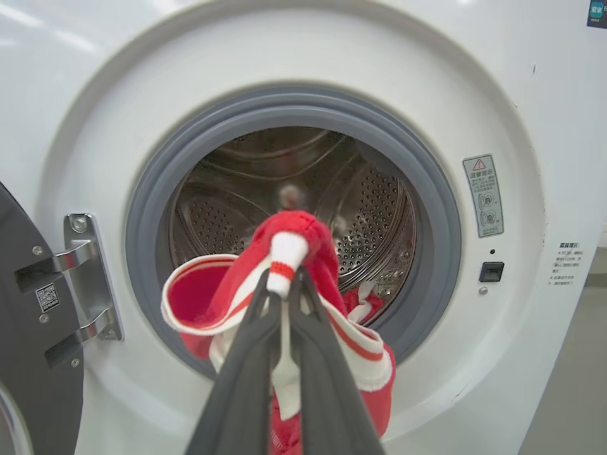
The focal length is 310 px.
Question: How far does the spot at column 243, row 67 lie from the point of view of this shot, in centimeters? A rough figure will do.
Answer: 23 cm, roughly.

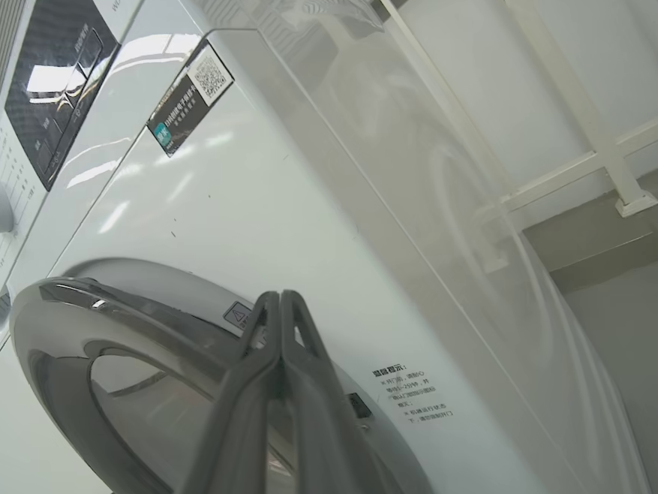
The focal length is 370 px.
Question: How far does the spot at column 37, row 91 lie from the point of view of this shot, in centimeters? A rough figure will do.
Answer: 23 cm, roughly.

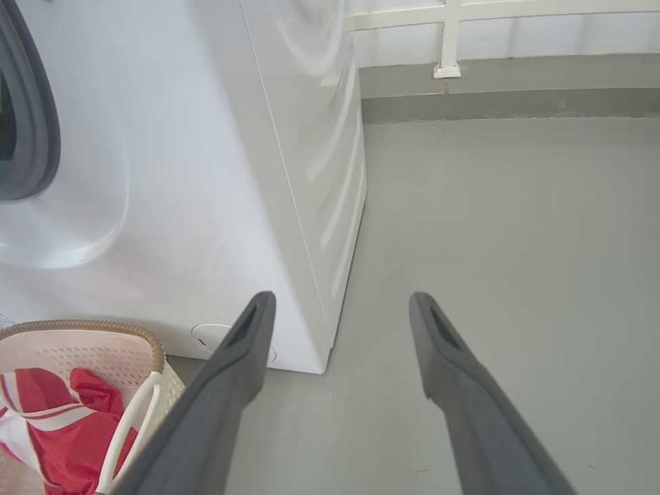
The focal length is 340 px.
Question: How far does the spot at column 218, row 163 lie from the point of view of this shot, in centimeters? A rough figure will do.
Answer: 21 cm, roughly.

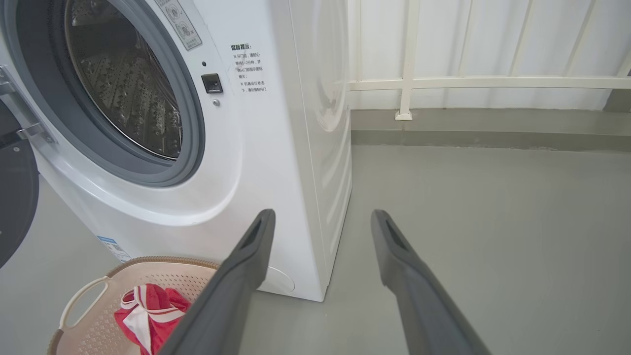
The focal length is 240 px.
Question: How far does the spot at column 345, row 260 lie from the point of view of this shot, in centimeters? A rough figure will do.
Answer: 57 cm, roughly.

